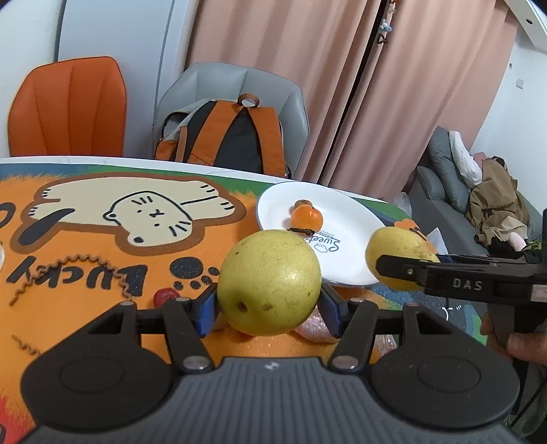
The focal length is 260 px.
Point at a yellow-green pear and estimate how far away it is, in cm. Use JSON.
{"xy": [270, 282], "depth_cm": 11.8}
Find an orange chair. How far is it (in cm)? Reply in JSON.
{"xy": [68, 106], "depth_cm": 62.0}
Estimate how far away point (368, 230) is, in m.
0.378
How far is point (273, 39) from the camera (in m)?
1.109
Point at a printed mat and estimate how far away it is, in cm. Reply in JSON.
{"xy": [85, 273], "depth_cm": 21.4}
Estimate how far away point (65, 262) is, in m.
0.212
